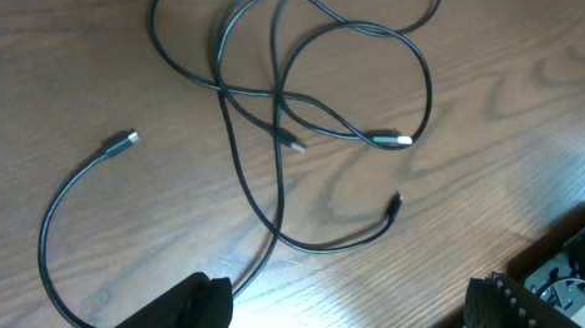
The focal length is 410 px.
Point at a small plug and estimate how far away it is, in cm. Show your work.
Position in the image: (124, 139)
Edge pixels: (101, 153), (135, 133)
Span in pixels = sqrt((135 - 101)^2 + (153 - 133)^2) = 39 px
Real span ≈ 3.1 cm
Distance = focal length * real span / span in pixels = 410 * 3.1 / 39 = 32.6 cm
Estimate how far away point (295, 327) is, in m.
0.36
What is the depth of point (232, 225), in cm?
35.5
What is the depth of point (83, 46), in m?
0.33
